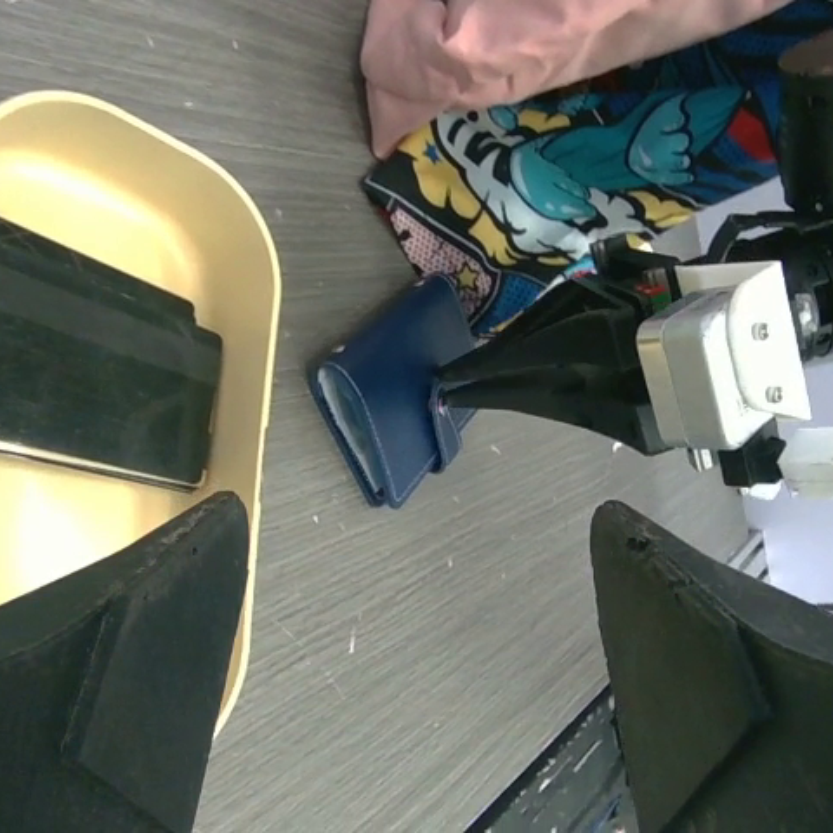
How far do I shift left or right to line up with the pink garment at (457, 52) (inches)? right: 0.6
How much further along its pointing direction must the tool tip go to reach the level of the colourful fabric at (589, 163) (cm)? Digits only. 26.6
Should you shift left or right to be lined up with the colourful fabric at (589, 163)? right
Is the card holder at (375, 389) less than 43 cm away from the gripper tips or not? yes
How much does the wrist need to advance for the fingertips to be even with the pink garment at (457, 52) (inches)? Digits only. 8.7
